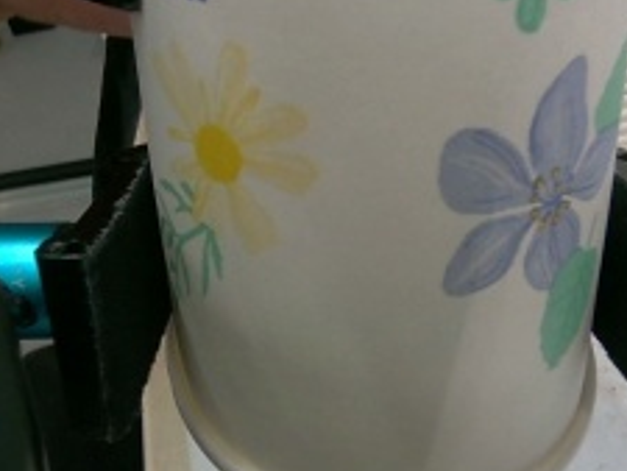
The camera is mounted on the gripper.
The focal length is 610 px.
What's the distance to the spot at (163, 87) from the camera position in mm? About 73 mm
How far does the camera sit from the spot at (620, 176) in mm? About 94 mm
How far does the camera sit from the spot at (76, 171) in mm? About 1489 mm
